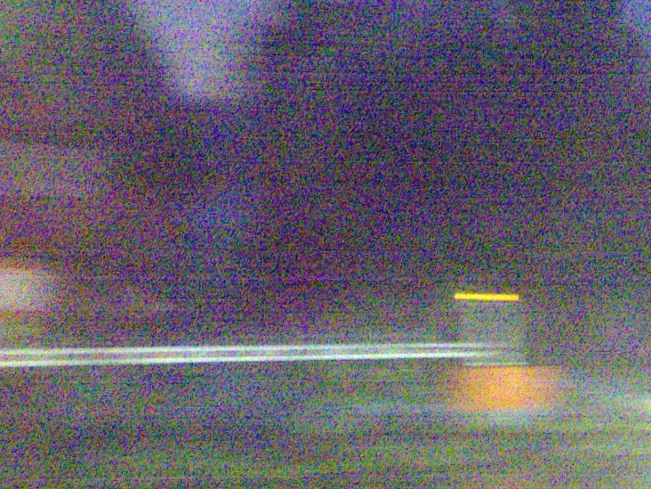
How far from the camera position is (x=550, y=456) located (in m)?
10.1

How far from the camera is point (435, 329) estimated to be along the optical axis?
10918 millimetres

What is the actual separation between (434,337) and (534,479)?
214cm

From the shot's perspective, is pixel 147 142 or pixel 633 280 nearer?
pixel 633 280

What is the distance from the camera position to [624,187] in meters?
19.3

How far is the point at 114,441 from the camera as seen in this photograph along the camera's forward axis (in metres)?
9.67

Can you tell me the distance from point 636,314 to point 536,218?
297 cm

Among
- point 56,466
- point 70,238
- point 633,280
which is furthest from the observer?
point 633,280

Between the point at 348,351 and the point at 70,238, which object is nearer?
the point at 70,238

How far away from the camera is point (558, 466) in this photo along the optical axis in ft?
33.8

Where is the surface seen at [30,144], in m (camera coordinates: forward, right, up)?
(21.39, -6.16, 2.00)

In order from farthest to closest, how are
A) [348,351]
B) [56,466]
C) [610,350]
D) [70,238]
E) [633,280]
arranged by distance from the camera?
[633,280], [610,350], [348,351], [70,238], [56,466]

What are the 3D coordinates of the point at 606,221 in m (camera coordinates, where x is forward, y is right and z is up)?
(19.32, 6.38, 0.56)

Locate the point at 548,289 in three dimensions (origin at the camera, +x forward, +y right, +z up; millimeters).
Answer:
(16068, 4154, -774)

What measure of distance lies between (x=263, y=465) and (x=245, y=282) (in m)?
7.40

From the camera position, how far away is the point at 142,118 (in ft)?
83.7

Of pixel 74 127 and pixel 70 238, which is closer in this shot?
pixel 70 238

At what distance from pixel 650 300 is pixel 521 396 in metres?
8.80

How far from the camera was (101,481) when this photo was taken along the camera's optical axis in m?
9.24

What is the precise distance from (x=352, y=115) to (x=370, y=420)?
345 cm

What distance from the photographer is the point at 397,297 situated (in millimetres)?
10740

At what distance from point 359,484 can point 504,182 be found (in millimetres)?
12737

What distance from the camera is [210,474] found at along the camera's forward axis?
9452 mm
